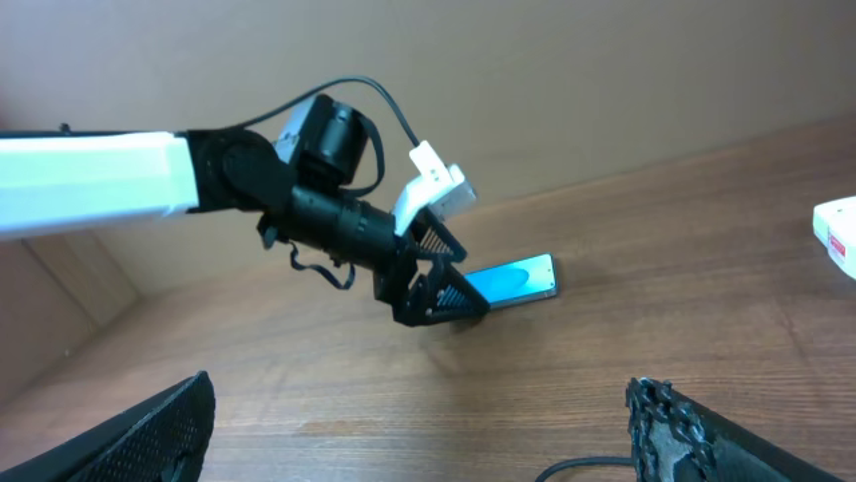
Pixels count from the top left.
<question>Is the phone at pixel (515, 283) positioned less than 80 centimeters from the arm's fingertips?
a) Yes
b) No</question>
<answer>a</answer>
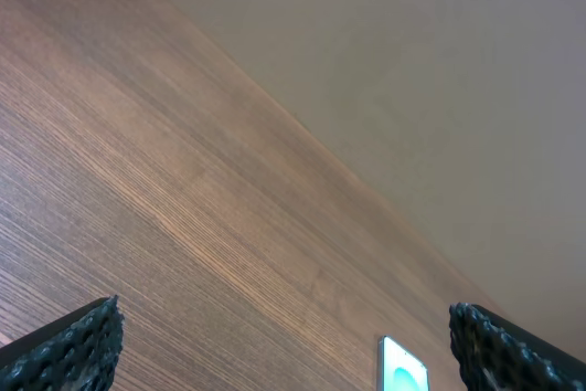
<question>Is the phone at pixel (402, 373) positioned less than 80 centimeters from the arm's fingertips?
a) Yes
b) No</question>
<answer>a</answer>
